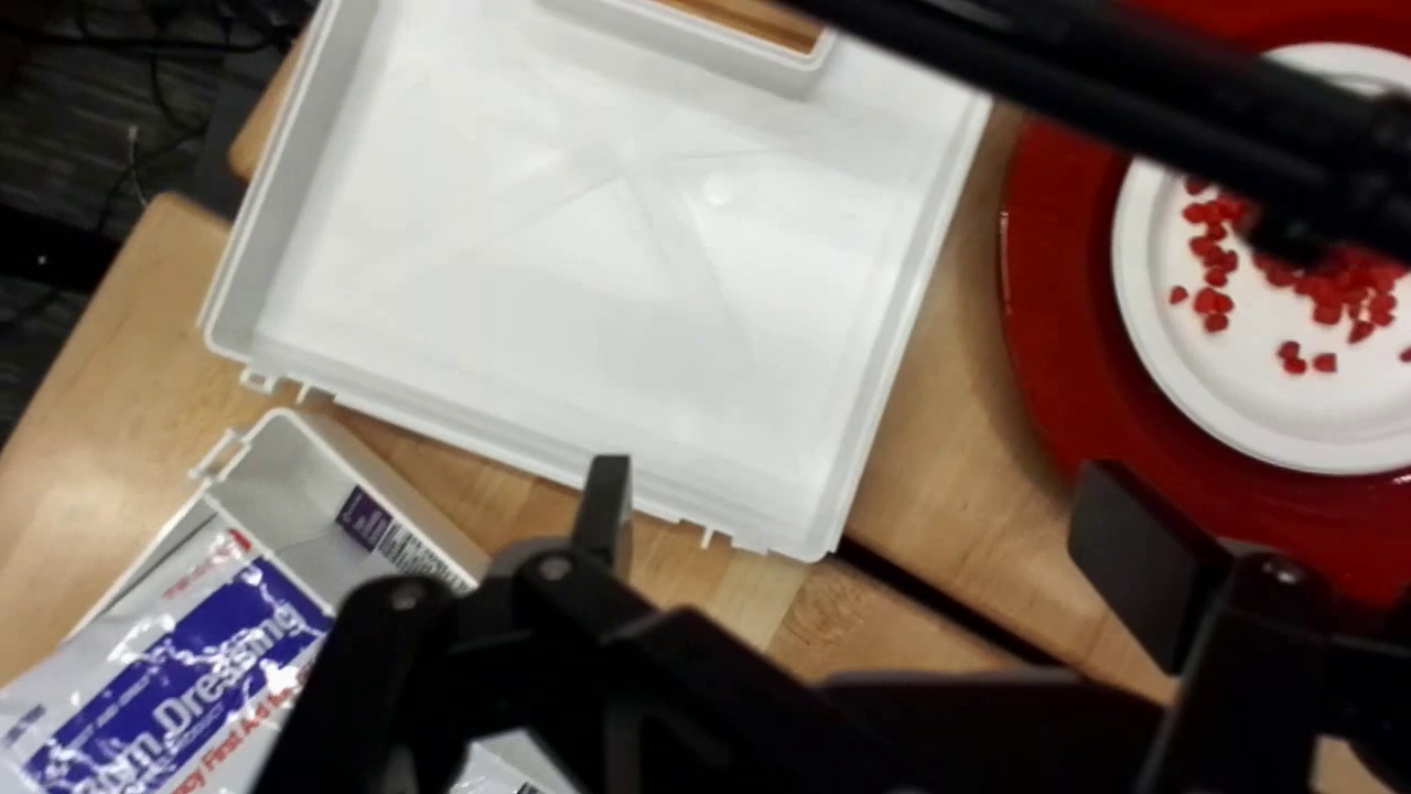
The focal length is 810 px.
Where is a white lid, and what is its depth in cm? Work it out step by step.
Pixel: (617, 266)
Endpoints: (280, 110), (909, 337)
Size in the image = sqrt((909 - 280)^2 + (337 - 110)^2) = 669 px
Real size: about 24.3 cm
Depth = focal length * real size / size in the image = 810 * 24.3 / 669 = 29.4 cm
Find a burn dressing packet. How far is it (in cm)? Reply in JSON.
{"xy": [167, 673], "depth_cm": 25.9}
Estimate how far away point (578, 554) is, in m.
0.118
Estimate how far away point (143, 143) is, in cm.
119.8
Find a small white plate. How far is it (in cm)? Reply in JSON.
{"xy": [1167, 364], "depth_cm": 28.9}
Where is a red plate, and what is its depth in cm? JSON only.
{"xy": [1053, 341], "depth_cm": 28.8}
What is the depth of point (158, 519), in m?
0.306
